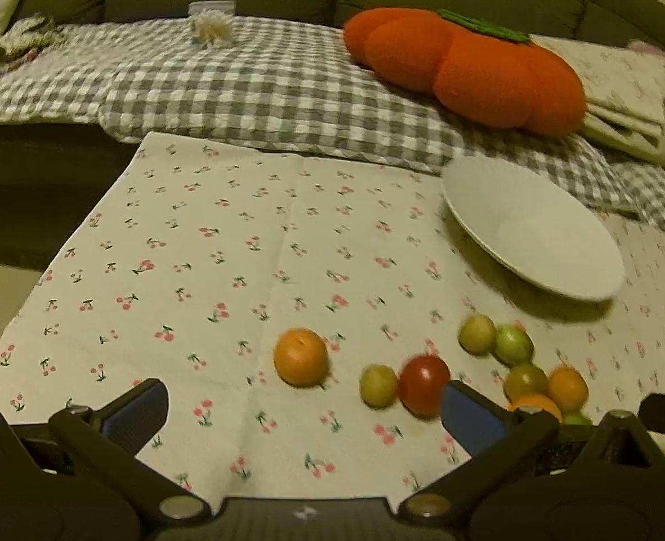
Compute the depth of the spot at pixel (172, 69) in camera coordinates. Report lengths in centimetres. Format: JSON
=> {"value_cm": 45.9}
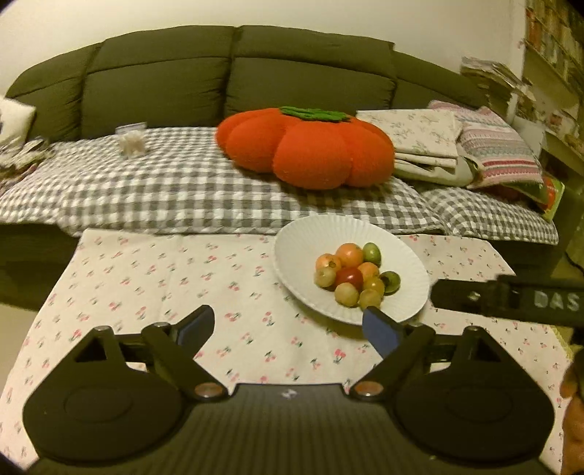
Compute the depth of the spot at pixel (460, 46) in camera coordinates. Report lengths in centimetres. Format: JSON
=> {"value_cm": 89.7}
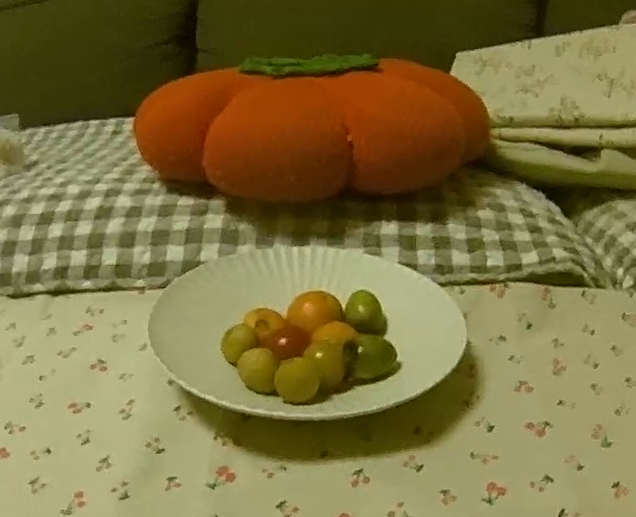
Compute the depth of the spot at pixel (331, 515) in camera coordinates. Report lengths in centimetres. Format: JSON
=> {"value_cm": 29.4}
